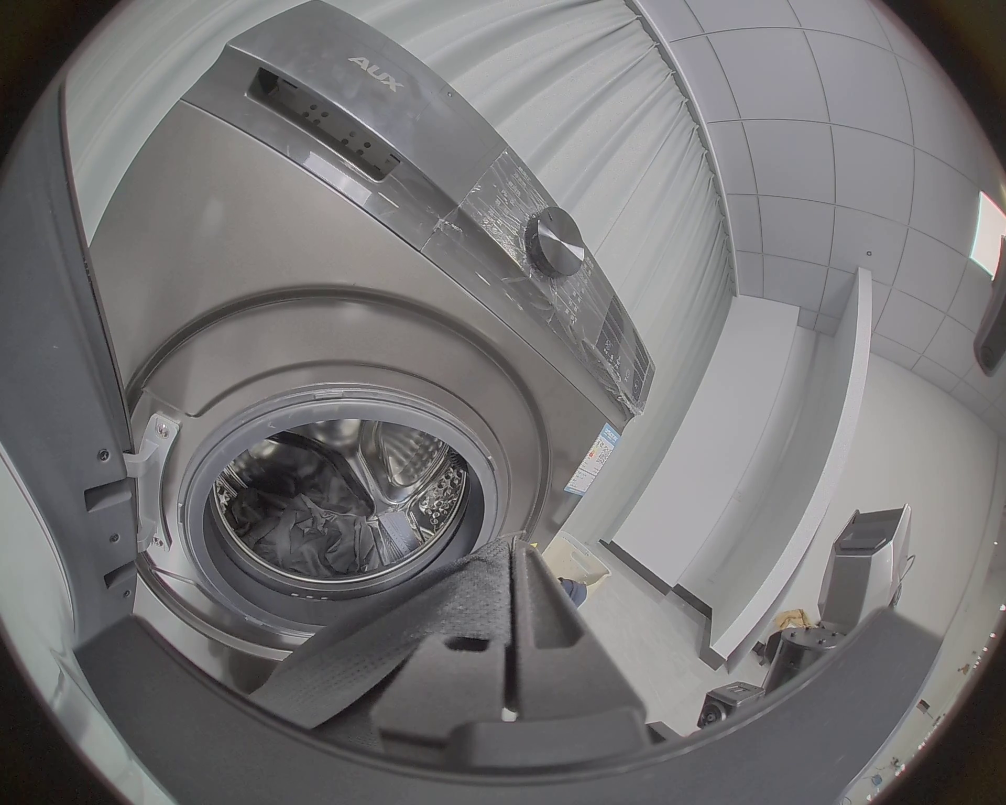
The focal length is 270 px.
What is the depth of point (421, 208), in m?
0.148
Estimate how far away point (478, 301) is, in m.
0.197
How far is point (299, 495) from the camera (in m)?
0.444
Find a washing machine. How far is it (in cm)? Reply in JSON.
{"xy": [379, 361], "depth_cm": 18.6}
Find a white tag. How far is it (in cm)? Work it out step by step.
Location: (609, 437)
Endpoints: (573, 493), (614, 429)
Apparent span = sqrt((614 - 573)^2 + (493 - 429)^2) = 76 px
True span: about 11.1 cm
Distance = focal length * true span / apparent span = 270 * 11.1 / 76 = 39.4 cm
